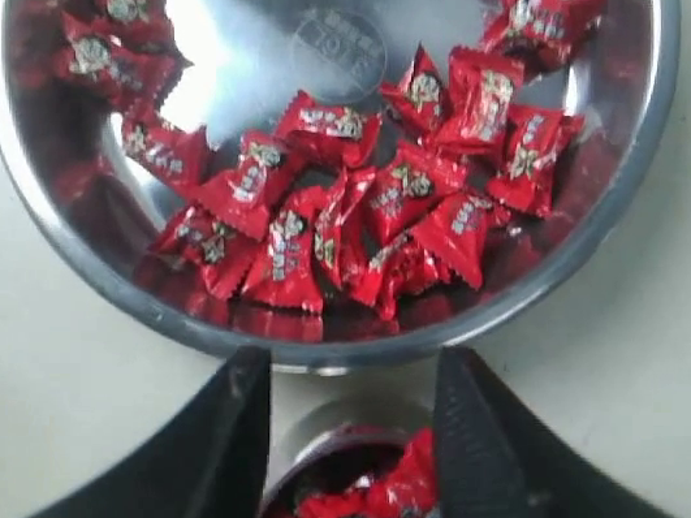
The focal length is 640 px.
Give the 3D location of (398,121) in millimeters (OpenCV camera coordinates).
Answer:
(20, -51, 237)

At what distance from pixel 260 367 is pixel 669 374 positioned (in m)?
0.184

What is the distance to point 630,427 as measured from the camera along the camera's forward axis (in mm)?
232

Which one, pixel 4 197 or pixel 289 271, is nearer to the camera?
pixel 289 271

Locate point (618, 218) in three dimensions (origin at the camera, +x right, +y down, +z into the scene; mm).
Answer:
(86, -13, 202)

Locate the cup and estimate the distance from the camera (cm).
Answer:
(324, 458), 16.1 cm

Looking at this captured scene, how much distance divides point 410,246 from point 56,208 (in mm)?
116

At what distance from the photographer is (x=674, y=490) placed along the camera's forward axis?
0.754ft

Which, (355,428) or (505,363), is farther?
(505,363)

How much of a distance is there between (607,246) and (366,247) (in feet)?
0.298

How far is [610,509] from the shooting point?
0.228 feet

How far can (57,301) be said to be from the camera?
245 mm

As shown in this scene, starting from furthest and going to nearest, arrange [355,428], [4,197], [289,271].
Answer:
[4,197]
[289,271]
[355,428]

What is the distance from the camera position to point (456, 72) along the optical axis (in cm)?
22.3

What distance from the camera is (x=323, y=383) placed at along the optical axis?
23.8 centimetres

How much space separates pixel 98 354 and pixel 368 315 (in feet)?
0.335

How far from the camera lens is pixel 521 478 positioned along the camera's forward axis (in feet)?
0.249

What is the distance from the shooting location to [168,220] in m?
0.236
